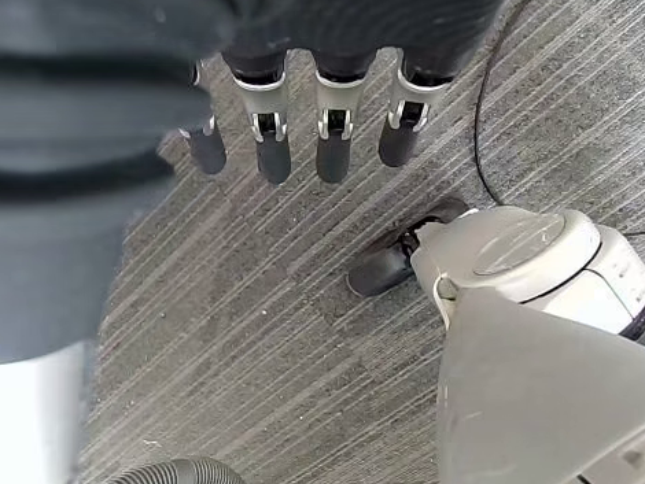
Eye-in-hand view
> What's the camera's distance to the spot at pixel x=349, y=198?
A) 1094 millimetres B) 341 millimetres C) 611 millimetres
C
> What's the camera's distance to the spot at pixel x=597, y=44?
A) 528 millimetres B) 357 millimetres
A
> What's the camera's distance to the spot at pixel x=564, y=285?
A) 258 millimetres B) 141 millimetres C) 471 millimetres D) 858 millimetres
A
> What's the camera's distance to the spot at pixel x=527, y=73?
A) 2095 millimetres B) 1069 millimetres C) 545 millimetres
C
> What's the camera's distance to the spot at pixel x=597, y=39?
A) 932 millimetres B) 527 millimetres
B
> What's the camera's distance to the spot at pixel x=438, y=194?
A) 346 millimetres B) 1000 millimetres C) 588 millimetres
C
